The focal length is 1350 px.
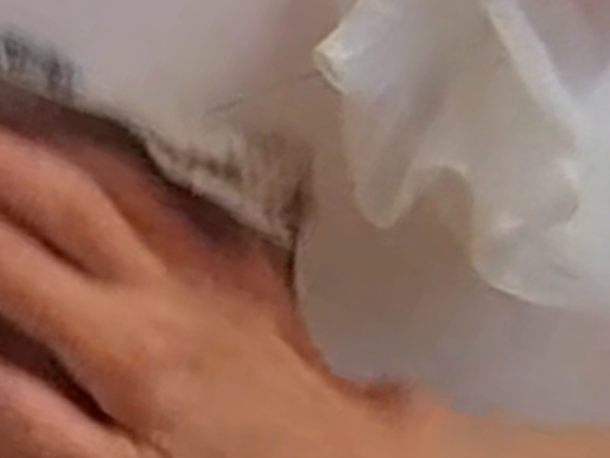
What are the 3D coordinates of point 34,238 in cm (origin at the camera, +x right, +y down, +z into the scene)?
(-7.5, 0.2, 37.6)

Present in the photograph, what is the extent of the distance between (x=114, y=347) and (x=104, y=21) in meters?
0.10

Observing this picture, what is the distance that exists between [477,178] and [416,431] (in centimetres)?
7.9

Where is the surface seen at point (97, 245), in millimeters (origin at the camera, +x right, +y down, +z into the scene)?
(-58, 5, 380)

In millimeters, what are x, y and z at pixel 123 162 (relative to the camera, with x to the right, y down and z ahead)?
(-51, -19, 382)

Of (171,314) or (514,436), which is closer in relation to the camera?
(171,314)

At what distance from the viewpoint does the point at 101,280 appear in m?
0.38

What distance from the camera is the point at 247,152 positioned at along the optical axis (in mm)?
398

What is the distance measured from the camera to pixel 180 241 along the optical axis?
1.285ft

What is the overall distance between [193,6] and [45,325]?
0.11 metres

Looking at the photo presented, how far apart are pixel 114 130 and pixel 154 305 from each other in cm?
5.0

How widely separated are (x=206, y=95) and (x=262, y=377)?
0.10 meters

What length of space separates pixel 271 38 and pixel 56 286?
0.11 m

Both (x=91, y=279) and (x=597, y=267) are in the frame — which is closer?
(x=91, y=279)

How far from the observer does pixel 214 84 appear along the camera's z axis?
42.9 cm

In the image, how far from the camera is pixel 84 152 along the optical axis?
0.38m

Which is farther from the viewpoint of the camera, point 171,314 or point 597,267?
point 597,267

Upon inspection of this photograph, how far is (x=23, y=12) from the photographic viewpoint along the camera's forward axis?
397 mm

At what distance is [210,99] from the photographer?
0.43 metres

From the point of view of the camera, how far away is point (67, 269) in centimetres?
37.6

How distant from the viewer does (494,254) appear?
40.7cm
